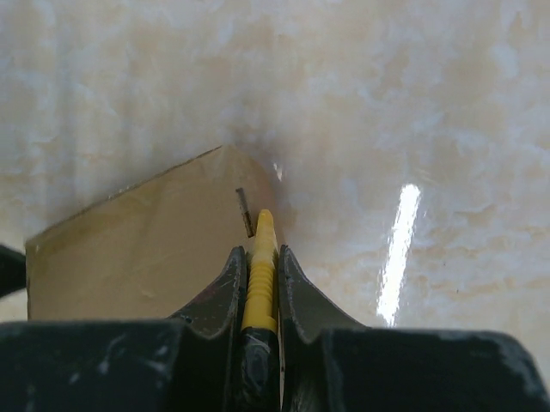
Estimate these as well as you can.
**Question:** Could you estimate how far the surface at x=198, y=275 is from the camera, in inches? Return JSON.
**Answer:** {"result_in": 9.2}

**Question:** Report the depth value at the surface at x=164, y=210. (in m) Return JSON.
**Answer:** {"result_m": 0.231}

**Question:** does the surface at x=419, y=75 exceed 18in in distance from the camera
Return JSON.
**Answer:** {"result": false}

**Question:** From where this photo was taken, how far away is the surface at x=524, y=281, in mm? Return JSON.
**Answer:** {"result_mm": 247}

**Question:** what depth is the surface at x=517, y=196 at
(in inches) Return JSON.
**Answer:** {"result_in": 9.4}

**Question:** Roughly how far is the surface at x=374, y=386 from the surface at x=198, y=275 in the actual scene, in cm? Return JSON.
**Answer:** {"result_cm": 21.6}

